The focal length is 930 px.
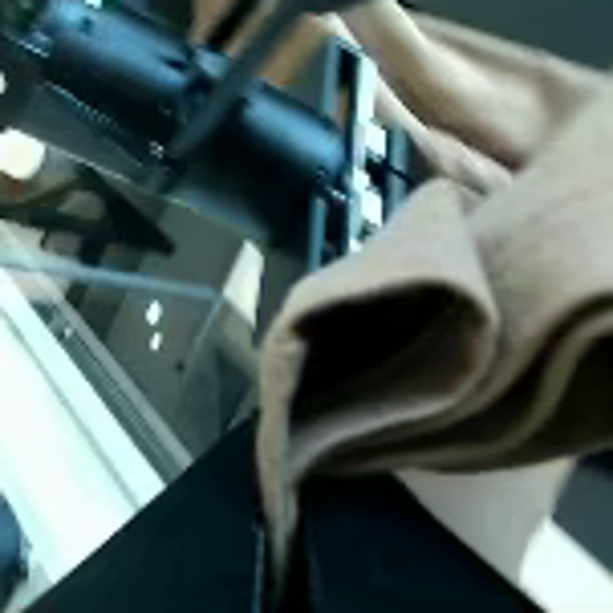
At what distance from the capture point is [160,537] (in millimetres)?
113

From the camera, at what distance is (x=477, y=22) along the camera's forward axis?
48.6 centimetres

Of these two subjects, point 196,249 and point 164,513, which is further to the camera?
point 196,249

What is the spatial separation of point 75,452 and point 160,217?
187mm

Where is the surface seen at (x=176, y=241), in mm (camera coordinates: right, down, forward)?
(-95, -47, 675)

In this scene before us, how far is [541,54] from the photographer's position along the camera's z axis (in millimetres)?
455

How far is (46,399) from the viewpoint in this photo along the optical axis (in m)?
0.724

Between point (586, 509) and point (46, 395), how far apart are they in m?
0.454

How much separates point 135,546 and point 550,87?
374 mm

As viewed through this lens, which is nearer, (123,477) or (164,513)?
(164,513)

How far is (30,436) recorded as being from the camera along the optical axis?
731 mm

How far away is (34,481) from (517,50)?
0.485 metres

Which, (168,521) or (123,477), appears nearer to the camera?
(168,521)

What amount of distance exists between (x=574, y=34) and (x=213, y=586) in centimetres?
40.4

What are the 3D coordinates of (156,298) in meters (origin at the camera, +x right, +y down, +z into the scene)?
(-0.111, -0.006, 0.683)

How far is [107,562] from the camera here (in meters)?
0.107

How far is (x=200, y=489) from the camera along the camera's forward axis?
12.7cm

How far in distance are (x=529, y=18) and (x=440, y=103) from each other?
2.38 inches

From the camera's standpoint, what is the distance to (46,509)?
0.699m

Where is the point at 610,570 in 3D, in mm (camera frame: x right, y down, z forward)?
(128, 111, 399)

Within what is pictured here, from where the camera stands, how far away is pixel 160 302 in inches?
26.76
